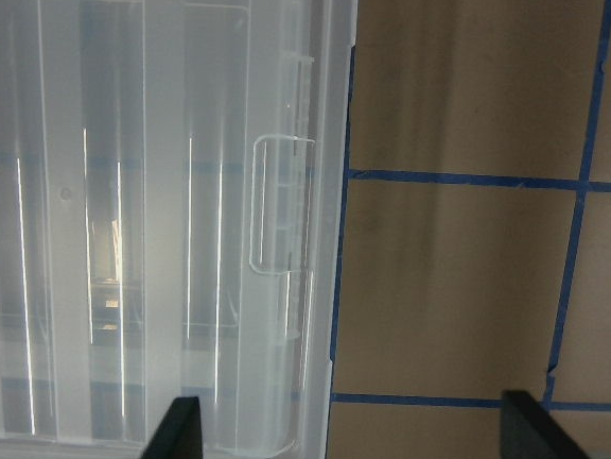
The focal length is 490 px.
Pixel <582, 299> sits 0.508 m from the camera.
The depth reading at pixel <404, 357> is 0.522 m.
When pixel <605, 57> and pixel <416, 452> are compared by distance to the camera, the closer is pixel <605, 57>.
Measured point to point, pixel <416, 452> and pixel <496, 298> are 0.195 m apart.
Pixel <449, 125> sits 0.472 m from the camera.
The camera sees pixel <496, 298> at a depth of 0.508 m.
